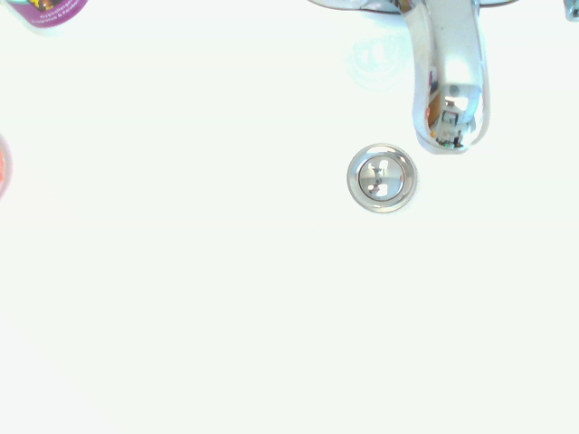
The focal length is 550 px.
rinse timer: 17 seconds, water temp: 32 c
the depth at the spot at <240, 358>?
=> about 0.460 m
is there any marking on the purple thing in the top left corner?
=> yes, it has small light-colored printed text on it.
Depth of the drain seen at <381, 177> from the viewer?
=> about 0.457 m
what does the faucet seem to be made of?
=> shiny chrome metal
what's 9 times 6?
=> 54
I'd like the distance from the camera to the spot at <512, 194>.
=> about 0.456 m
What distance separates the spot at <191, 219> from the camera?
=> about 0.470 m
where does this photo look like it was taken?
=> over a white sink
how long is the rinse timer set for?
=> the rinse timer is set for 17 seconds.
